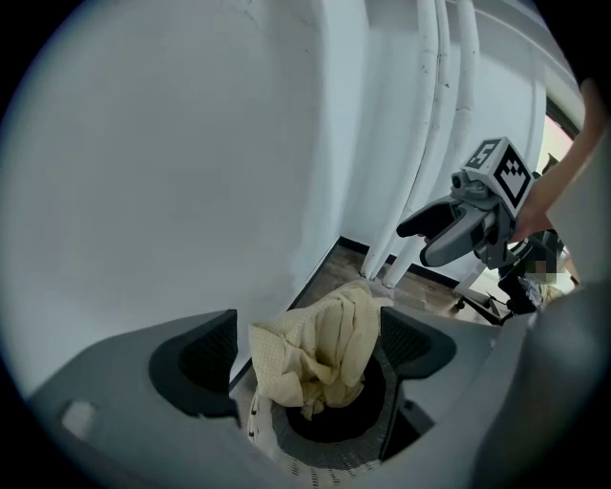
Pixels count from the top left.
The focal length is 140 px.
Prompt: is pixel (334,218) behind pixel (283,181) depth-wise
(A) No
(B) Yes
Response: (B)

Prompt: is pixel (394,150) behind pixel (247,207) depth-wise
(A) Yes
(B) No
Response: (A)

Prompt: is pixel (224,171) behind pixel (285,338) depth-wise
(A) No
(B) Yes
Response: (A)

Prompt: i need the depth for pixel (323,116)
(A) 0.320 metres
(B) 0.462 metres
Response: (A)

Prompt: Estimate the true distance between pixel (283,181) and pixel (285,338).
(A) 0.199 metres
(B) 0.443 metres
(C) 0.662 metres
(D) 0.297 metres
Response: (D)

